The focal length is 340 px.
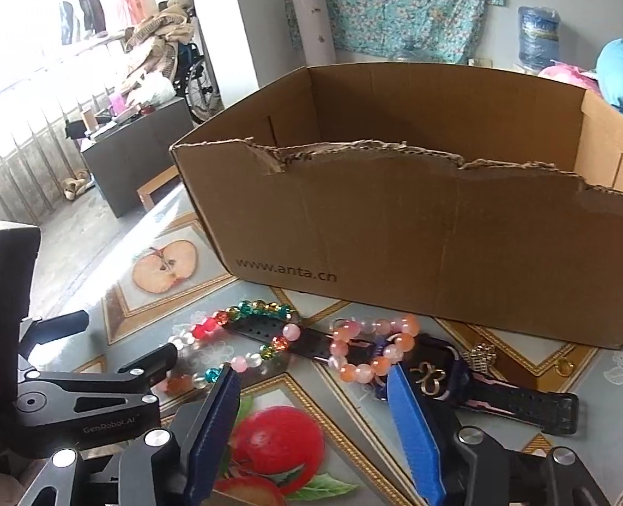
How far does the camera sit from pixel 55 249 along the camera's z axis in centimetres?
145.9

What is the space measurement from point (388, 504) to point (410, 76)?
1.154ft

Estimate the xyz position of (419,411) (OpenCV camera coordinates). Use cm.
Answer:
(3.0, 4.3, 8.2)

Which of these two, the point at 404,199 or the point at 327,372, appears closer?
the point at 404,199

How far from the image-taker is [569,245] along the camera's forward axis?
0.133 metres

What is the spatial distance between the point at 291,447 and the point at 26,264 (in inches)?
6.80

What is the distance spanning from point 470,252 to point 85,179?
8.697 feet

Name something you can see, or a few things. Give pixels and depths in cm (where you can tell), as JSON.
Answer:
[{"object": "gold ring", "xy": [563, 366]}, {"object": "pink-orange bead bracelet", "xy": [354, 373]}, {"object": "black watch strap", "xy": [310, 340], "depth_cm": 20.7}, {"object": "multicolour bead bracelet", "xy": [206, 329]}, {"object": "open cardboard box", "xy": [452, 247], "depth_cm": 16.6}, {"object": "dark watch", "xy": [435, 373], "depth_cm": 17.5}]

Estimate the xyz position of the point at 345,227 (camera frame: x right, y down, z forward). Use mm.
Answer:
(19, -14, 186)

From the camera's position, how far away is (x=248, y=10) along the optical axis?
1.514m

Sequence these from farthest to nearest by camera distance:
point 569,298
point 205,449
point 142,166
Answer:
point 142,166 → point 569,298 → point 205,449

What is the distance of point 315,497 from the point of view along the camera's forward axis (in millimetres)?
137

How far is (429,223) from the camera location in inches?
6.38

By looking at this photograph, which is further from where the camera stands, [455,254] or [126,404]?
[455,254]

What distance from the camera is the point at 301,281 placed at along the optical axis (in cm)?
23.7

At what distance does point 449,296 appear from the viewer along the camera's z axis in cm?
19.1

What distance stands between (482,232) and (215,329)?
18.6 centimetres

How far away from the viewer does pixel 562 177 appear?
11.5 centimetres
